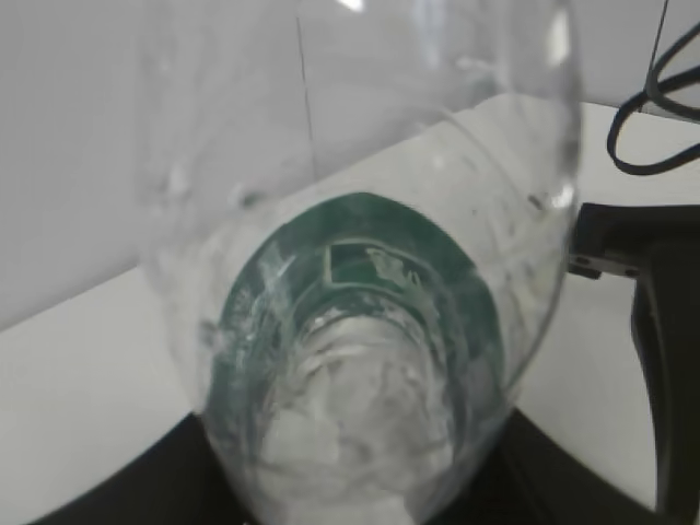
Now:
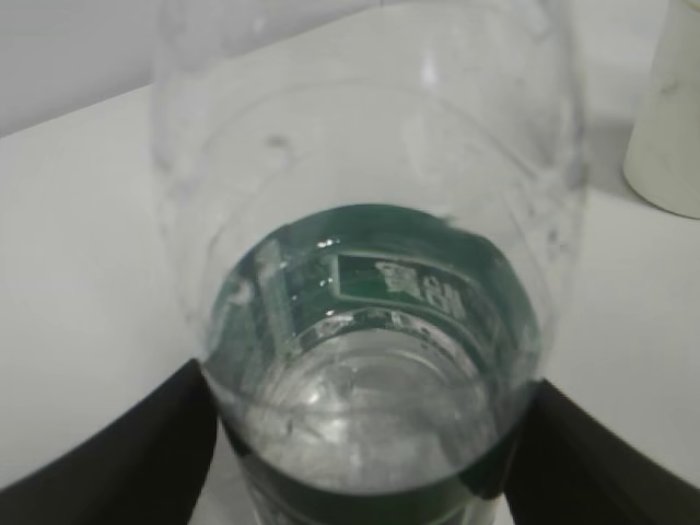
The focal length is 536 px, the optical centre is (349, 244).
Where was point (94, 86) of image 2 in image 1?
[90, 275]
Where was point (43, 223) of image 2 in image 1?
[56, 400]
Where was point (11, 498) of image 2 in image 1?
on the gripper
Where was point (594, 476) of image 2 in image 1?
on the gripper
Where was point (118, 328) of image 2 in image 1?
hidden
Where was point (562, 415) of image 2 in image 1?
on the gripper
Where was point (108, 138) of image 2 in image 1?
[103, 321]
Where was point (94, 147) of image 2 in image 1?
[92, 330]
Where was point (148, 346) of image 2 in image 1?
hidden
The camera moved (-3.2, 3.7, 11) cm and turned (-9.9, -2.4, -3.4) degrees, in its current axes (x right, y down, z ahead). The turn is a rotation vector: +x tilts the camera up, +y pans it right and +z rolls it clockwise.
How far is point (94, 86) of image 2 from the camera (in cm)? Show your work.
In image 1: (90, 275)
Lens distortion: small
Corrected for the turn = (90, 275) rotated by (9.9, 2.4, 3.4) degrees = (117, 168)
Shift in y = 168 − 86 = 82 px
Pixels from centre = 168 − 244 = -76 px
Depth = (focal length × move down − pixels from centre × move ahead) ÷ shift = (536 × 3.7 − (-76) × 11) ÷ 82 = (1983.2 − (-836)) ÷ 82 = 2819.2 ÷ 82 = 34.4 cm
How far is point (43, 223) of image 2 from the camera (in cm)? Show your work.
In image 1: (56, 400)
Lens distortion: small
Corrected for the turn = (56, 400) rotated by (9.9, 2.4, 3.4) degrees = (87, 285)
Shift in y = 285 − 223 = 62 px
Pixels from centre = 285 − 244 = 41 px
Depth = (focal length × move down − pixels from centre × move ahead) ÷ shift = (536 × 3.7 − 41 × 11) ÷ 62 = (1983.2 − 451) ÷ 62 = 1532.2 ÷ 62 = 24.7 cm
